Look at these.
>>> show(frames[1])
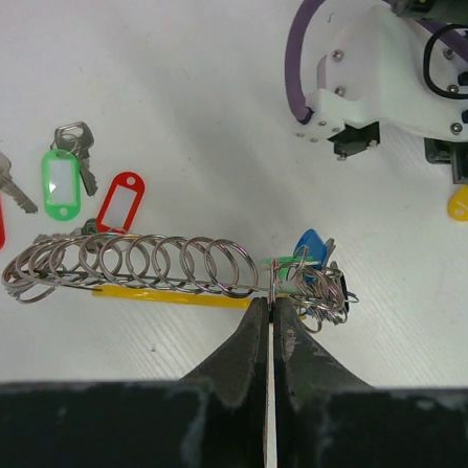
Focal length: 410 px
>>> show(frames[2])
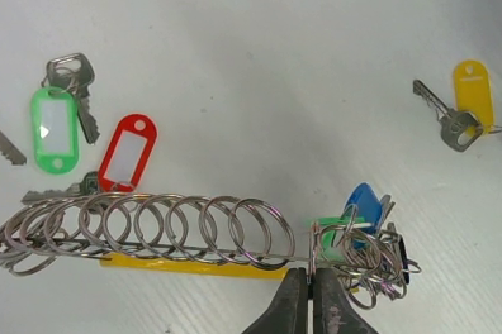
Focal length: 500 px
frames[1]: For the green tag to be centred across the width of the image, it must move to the right.
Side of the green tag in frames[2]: left.
